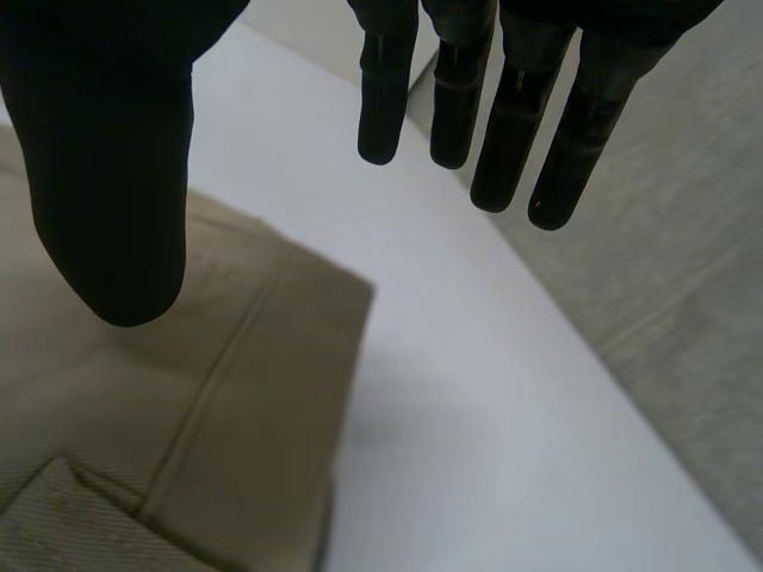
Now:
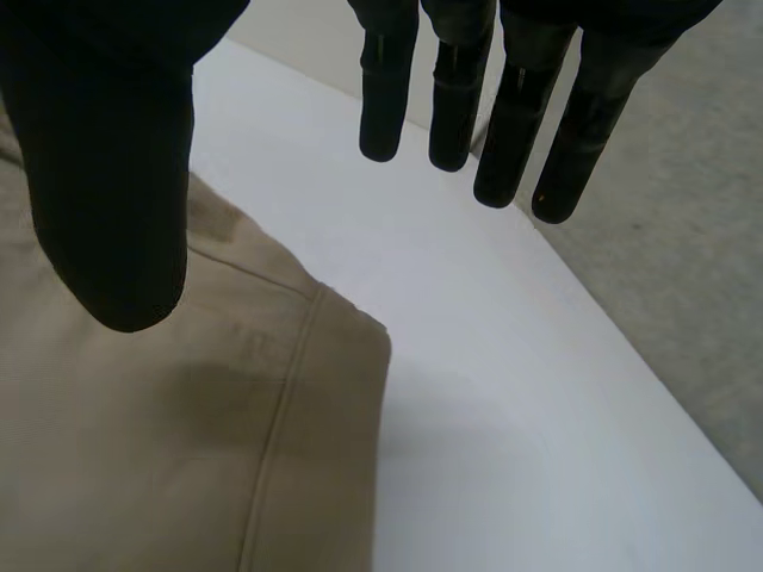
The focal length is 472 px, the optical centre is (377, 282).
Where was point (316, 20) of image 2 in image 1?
out of view
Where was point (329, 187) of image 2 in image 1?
[254, 128]
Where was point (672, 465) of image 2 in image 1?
[581, 397]
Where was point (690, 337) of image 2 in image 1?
[600, 285]
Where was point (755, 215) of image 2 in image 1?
[657, 171]
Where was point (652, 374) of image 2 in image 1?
[566, 320]
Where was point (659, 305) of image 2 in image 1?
[574, 257]
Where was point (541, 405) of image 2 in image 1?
[465, 343]
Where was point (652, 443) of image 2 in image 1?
[564, 379]
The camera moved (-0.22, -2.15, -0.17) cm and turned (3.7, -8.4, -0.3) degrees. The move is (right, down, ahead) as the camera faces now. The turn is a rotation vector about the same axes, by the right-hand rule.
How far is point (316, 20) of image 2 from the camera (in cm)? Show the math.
Same point in image 1: out of view, so can't triangulate
Depth by eye ≈ 67.7 cm
